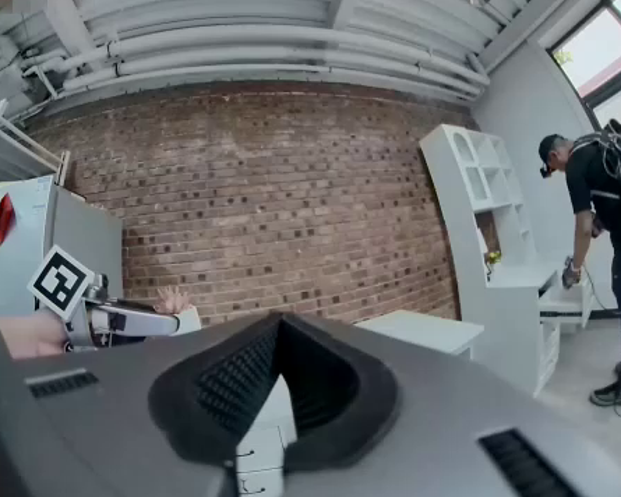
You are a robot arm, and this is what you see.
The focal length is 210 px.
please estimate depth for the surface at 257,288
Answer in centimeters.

approximately 112.7cm

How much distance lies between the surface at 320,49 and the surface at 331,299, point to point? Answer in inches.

approximately 66.0in

